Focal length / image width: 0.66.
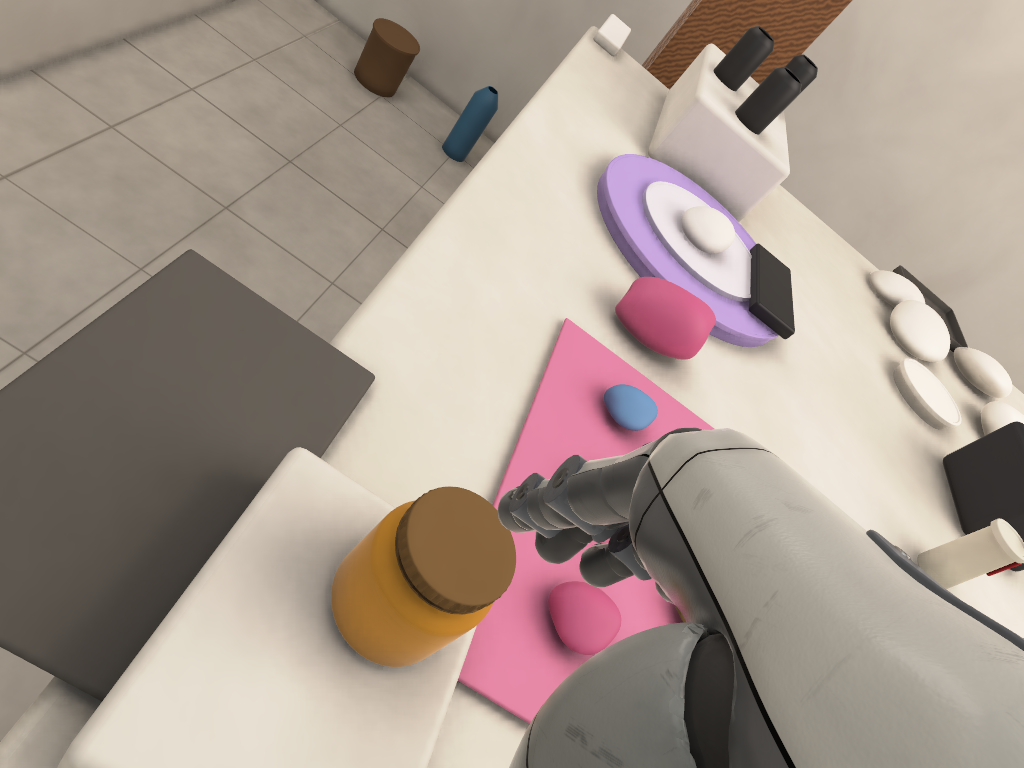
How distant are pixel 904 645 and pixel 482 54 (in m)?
2.582

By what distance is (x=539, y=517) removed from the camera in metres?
0.193

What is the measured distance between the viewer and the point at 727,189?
4.077ft

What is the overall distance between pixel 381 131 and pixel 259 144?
47.1 cm

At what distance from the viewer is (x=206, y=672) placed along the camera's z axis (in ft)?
1.095

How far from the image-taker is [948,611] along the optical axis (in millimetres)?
81

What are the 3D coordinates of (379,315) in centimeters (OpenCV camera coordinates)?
(-12.4, -6.4, 63.9)

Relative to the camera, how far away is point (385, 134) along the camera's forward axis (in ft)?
7.162

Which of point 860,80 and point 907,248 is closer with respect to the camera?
point 860,80

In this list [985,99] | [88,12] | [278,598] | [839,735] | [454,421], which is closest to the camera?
[839,735]

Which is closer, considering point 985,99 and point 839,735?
point 839,735

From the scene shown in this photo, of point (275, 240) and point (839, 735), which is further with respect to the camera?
point (275, 240)

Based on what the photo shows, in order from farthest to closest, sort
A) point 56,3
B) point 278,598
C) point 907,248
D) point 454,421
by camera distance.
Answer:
point 907,248 > point 56,3 > point 454,421 > point 278,598

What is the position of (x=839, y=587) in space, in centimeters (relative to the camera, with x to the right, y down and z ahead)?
(4.1, 2.6, 8.6)

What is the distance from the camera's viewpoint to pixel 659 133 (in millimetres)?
1250

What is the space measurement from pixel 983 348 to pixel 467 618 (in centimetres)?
282.2

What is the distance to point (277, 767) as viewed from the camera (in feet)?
1.075

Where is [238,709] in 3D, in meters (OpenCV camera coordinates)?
(-0.133, 0.158, 0.332)

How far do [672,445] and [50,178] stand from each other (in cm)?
166.4

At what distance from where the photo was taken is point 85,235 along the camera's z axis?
137.7 centimetres

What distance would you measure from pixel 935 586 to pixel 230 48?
7.605 ft

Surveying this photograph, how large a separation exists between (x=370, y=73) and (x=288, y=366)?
1994mm

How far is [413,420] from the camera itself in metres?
0.590
